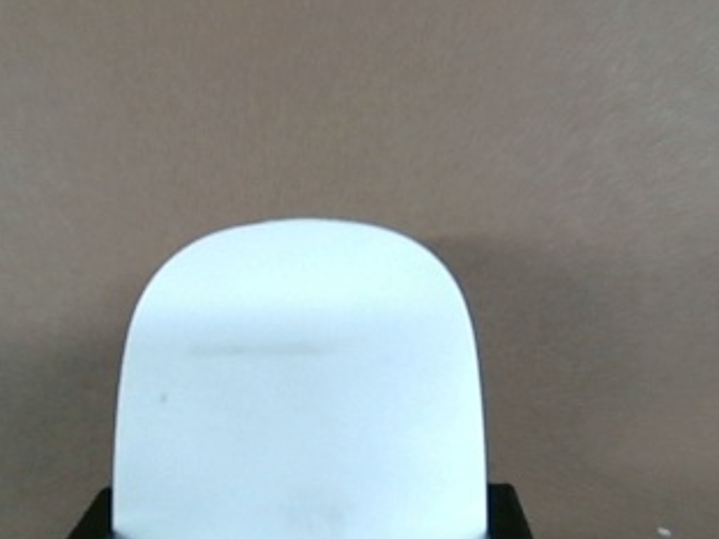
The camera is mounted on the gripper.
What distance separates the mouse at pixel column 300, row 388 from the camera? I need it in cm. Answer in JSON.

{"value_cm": 14.2}

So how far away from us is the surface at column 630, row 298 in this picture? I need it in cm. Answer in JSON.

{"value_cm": 18.5}

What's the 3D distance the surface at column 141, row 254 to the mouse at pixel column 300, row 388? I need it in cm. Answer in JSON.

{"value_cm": 6.2}

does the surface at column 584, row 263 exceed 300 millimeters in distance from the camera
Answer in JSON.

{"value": false}

